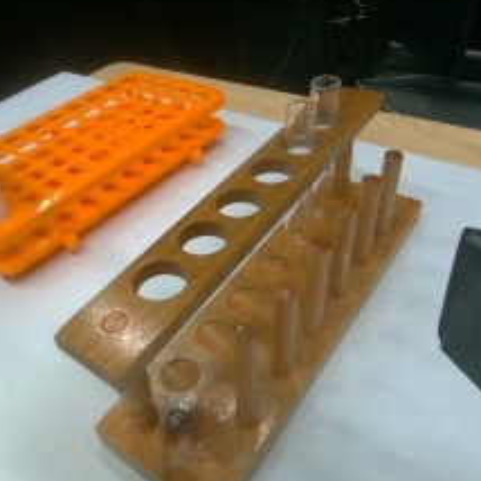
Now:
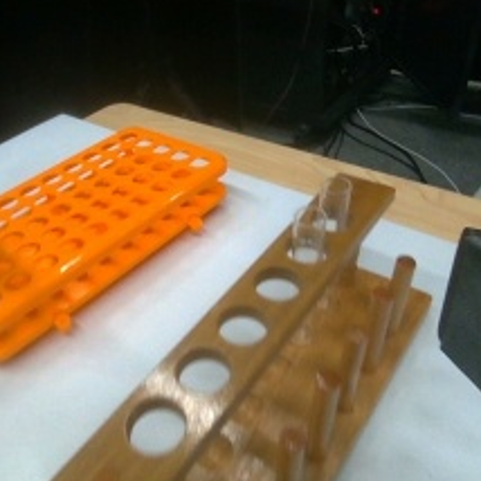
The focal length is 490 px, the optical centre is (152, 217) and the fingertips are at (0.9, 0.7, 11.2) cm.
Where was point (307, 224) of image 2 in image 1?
[299, 122]
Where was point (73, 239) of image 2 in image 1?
[77, 167]
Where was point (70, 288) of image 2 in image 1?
[76, 211]
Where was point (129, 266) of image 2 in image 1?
[131, 192]
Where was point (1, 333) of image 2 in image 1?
[10, 248]
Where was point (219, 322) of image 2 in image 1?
[216, 204]
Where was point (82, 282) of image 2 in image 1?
[87, 205]
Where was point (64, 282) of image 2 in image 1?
[69, 203]
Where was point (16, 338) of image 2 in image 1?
[26, 254]
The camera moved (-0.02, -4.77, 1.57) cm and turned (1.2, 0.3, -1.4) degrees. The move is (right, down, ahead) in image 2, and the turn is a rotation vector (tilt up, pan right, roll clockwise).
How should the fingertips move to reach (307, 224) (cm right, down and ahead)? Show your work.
Same point in image 1: (299, 122)
Lens distortion: small
Without the rotation = (299, 122) rotated by (-1.2, -0.3, 1.4) degrees = (298, 136)
Disparity in y = 136 - 224 = -88 px
Pixels from centre = 136 - 217 = -81 px
Depth = (focal length * move down - pixels from centre * move ahead) / disparity = (490 * (-4.77) - (-81) * 1.57) / (-88) = (-2337.3 - (-127.17)) / (-88) = -2210.13 / (-88) = 25.1 cm
Right of the camera = (x - centre x) * depth / focal length = (307 - 152) * 25.1 / 490 = 7.9 cm
Down from the camera = (y - centre y) * depth / focal length = (224 - 217) * 25.1 / 490 = 0.4 cm
From the fingertips = (right, down, depth) - fingertips = (7.9, 0.4, 25.1) - (0.9, 0.7, 11.2) = (7.0, -0.3, 13.9) cm
Is that point where the fingertips would close? no
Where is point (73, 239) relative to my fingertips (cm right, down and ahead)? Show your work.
Same point in image 1: (77, 167)
Lens distortion: small
Without the rotation = (77, 167) rotated by (-1.2, -0.3, 1.4) degrees = (76, 175)
Disparity in y = 175 - 239 = -64 px
Pixels from centre = 175 - 217 = -42 px
Depth = (focal length * move down - pixels from centre * move ahead) / disparity = (490 * (-4.77) - (-42) * 1.57) / (-64) = (-2337.3 - (-65.94)) / (-64) = -2271.36 / (-64) = 35.5 cm
Right of the camera = (x - centre x) * depth / focal length = (73 - 152) * 35.5 / 490 = -5.7 cm
Down from the camera = (y - centre y) * depth / focal length = (239 - 217) * 35.5 / 490 = 1.6 cm
From the fingertips = (right, down, depth) - fingertips = (-5.7, 1.6, 35.5) - (0.9, 0.7, 11.2) = (-6.6, 0.9, 24.3) cm
Is that point where the fingertips would close? no
